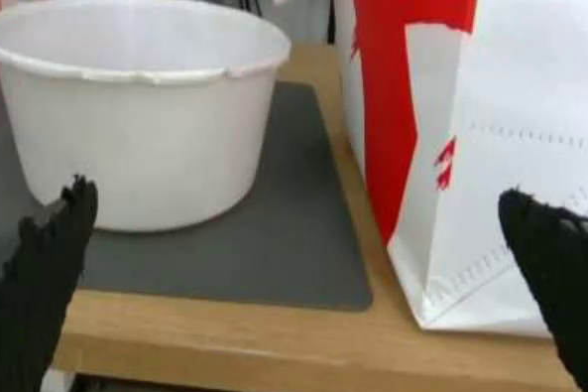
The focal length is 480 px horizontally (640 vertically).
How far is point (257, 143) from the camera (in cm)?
36.9
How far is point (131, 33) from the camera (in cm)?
47.4
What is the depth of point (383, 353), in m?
0.28
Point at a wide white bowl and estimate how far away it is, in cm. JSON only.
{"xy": [142, 95], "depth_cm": 28.8}
